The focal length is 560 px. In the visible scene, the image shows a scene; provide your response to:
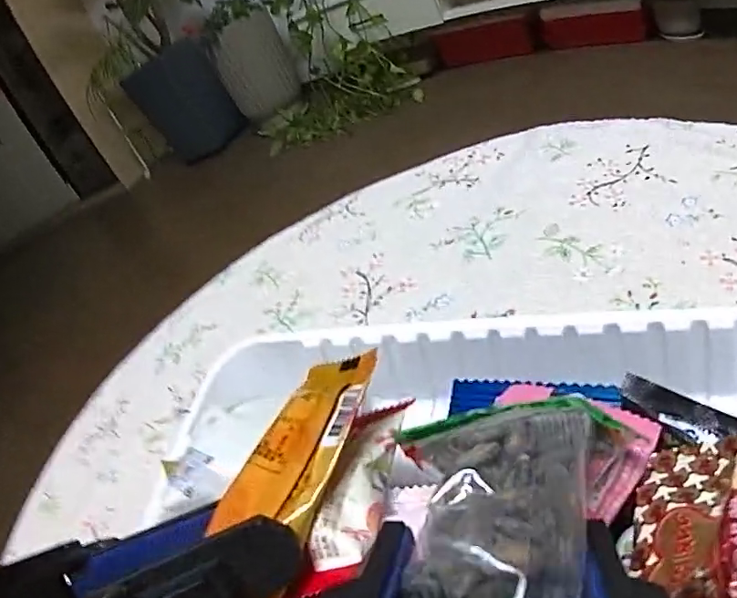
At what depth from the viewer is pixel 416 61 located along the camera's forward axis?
1.798 metres

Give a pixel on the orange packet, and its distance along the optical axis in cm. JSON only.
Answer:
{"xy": [298, 458], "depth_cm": 15.8}

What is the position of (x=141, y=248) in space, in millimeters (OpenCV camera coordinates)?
(-838, -209, 1940)

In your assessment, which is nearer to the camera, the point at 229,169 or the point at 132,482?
the point at 132,482

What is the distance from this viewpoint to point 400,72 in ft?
5.601

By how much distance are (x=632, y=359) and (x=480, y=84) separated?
5.378ft

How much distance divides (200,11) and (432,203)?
2009 millimetres

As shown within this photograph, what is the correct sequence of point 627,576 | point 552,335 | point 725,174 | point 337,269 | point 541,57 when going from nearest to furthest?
point 627,576 → point 552,335 → point 725,174 → point 337,269 → point 541,57

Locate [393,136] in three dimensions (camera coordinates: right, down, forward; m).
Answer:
(0.057, -0.478, 1.594)

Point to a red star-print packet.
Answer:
[700, 521]

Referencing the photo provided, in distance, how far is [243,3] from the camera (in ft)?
5.769

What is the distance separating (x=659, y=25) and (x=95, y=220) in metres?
2.514

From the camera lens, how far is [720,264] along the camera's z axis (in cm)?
21.4

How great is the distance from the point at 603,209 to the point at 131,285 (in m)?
1.748

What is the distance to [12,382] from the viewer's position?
184.9 cm

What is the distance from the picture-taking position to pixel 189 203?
198.4 cm

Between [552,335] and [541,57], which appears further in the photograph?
[541,57]

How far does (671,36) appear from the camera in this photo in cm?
146.6

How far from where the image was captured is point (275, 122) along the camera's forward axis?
2.031 m
